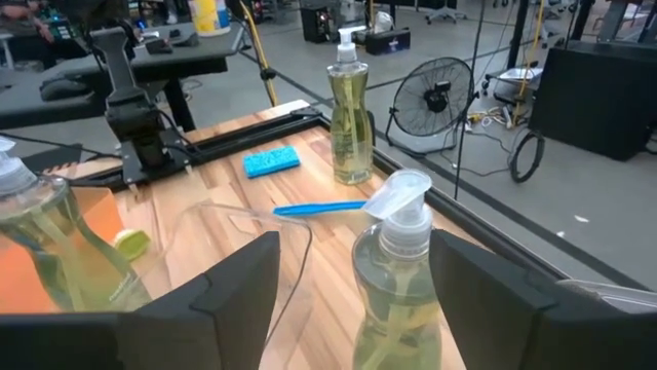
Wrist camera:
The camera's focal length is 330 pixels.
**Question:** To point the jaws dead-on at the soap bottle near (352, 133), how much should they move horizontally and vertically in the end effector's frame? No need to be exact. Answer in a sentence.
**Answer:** Shift 32 millimeters to the right and 53 millimeters down.

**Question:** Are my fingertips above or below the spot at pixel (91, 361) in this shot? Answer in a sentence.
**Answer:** The fingertips appear above the spot at pixel (91, 361) in the shot.

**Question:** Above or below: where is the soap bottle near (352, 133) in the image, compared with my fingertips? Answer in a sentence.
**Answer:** The soap bottle near (352, 133) appears above the fingertips in the image.

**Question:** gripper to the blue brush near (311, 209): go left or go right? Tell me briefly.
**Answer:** Left, I think.

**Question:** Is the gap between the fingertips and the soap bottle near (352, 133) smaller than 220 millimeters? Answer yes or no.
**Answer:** No.

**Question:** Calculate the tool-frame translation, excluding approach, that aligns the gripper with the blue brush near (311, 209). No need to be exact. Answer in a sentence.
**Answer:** To center the blue brush near (311, 209) on the tool axis, the gripper moves 34 millimeters to the left and 159 millimeters down.

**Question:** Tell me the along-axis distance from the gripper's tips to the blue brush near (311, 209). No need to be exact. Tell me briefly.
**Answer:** 378 millimeters ahead.

